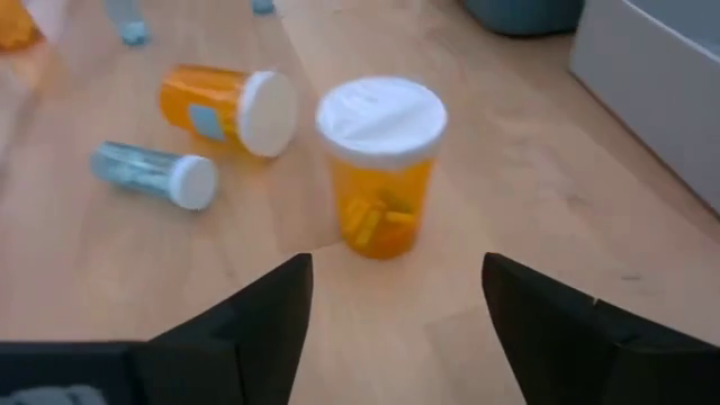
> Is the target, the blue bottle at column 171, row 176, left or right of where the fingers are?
left
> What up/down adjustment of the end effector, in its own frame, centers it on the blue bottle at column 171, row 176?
up: 0.9 centimetres
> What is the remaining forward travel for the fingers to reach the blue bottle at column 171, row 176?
6.8 centimetres
